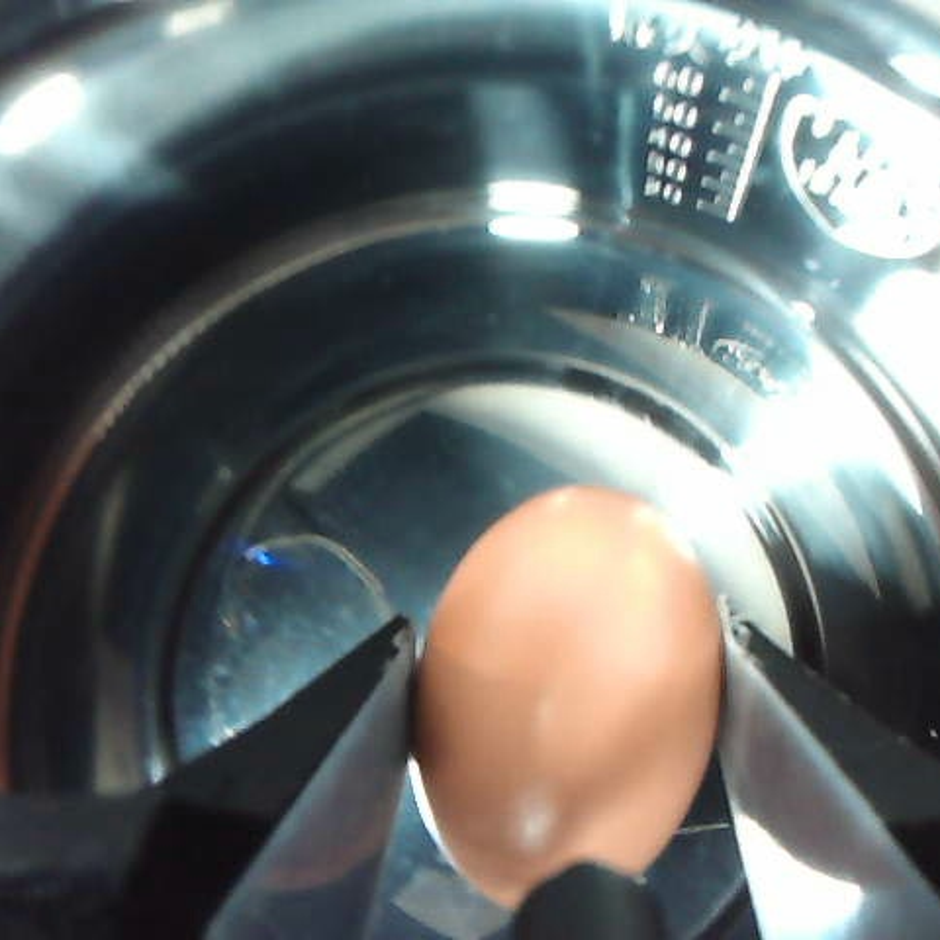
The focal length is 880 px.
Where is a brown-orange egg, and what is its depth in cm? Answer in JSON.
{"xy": [557, 745], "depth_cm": 10.4}
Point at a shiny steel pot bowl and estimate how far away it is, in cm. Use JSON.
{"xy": [854, 296], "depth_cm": 13.8}
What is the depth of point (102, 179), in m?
0.121
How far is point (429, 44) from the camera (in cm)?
12.1
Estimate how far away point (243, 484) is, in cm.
18.0
